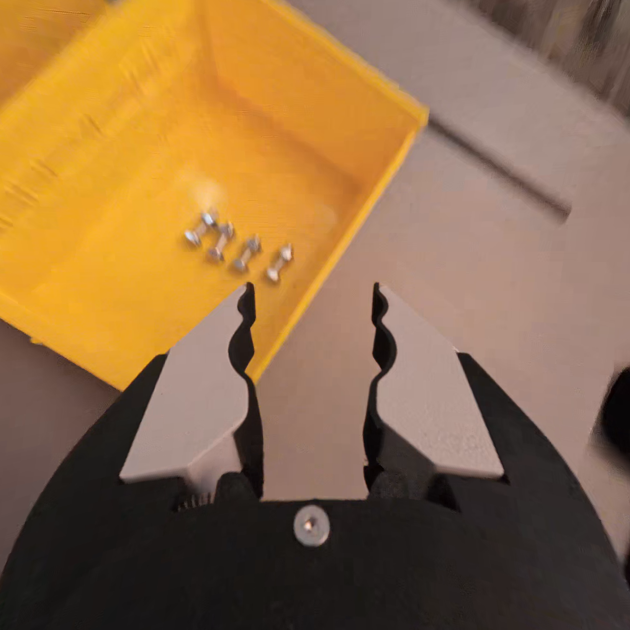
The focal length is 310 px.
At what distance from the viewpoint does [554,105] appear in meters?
0.381

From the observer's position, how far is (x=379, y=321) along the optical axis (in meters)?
0.104

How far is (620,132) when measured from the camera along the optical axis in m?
0.393

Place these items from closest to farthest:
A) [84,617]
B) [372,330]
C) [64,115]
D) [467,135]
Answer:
[84,617], [64,115], [372,330], [467,135]

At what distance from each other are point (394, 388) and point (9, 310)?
0.271m

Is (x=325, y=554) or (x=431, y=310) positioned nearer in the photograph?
(x=325, y=554)

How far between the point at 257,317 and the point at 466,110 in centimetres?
34.4

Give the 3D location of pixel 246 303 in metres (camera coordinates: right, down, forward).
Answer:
(-0.027, -0.005, 0.123)

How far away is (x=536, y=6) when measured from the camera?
1339 millimetres

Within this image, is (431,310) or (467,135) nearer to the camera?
(431,310)

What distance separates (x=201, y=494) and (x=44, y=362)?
28.1 cm

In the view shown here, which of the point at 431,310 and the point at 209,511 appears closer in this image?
the point at 209,511

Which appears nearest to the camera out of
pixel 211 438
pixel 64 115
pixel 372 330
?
pixel 211 438

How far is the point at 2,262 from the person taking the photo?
0.746 feet

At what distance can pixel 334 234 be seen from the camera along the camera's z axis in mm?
310

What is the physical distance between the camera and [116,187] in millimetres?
277

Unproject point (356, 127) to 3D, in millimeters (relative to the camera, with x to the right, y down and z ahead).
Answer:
(37, -166, 269)

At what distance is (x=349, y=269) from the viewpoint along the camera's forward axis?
1.027ft

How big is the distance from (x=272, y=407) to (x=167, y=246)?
0.178 metres

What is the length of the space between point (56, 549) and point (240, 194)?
0.299 m

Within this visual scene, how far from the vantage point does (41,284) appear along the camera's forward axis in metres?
0.265

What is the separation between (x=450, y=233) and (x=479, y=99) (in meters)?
0.178

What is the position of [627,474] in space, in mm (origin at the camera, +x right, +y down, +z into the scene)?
(375, 190, 370)
